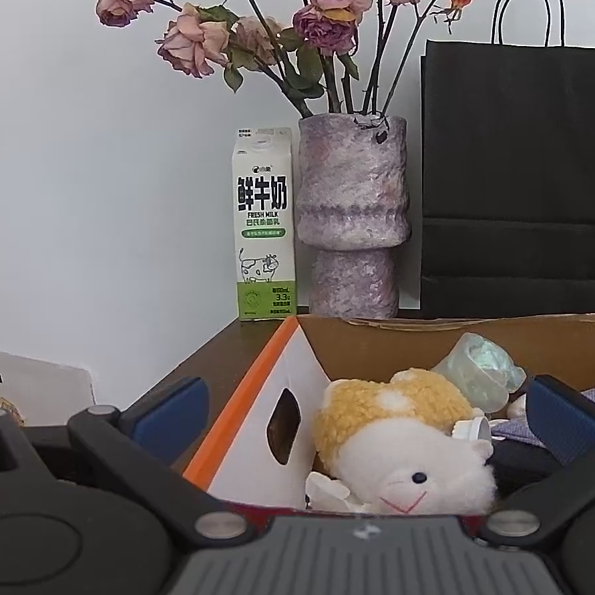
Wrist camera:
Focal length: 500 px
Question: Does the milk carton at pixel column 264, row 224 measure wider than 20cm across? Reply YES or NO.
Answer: NO.

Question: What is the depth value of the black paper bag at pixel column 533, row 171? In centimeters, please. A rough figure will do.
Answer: 52

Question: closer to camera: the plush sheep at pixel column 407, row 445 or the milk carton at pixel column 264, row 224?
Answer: plush sheep

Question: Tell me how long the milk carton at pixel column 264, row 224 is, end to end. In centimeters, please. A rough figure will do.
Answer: 23

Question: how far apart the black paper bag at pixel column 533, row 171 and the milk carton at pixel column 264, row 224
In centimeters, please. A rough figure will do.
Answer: 31

